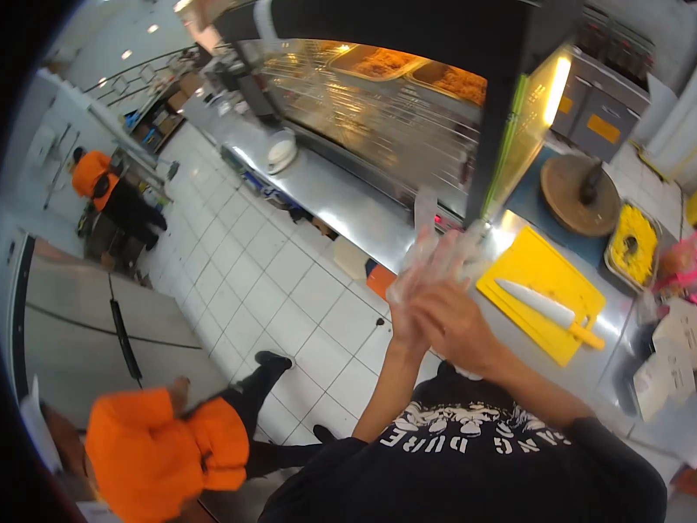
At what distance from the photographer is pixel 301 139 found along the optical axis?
0.959 meters

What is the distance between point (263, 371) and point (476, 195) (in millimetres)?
1492

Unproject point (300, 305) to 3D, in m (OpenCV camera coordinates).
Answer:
(-0.328, 0.287, 1.757)

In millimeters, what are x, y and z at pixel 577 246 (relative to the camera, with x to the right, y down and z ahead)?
(658, -46, 566)

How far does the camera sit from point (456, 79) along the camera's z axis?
41.8 cm

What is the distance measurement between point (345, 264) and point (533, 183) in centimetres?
114.8

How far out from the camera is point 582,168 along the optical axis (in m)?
0.541

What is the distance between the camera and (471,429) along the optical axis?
26.8cm

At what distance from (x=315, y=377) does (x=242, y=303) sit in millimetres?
801

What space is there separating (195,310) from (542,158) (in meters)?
2.546

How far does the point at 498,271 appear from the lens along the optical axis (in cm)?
62.9

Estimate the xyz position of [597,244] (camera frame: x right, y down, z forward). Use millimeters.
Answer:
(732, -52, 536)

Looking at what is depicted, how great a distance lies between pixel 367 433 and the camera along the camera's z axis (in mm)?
353

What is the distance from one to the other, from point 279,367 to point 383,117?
1.442m

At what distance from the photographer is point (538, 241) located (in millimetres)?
613

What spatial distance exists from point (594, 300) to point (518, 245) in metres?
0.288

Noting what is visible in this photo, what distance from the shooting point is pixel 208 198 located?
2.328m

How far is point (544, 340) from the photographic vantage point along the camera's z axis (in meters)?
0.522
